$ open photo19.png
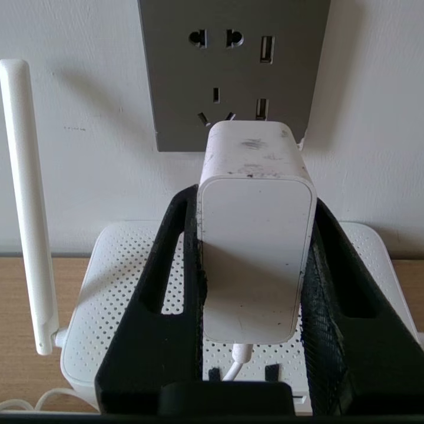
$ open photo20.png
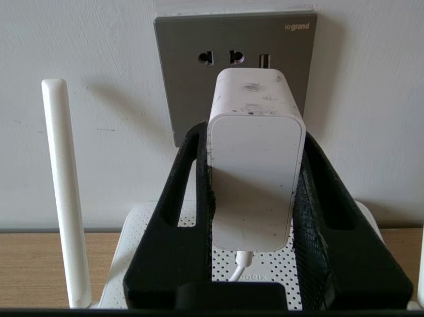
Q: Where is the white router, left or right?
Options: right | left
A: right
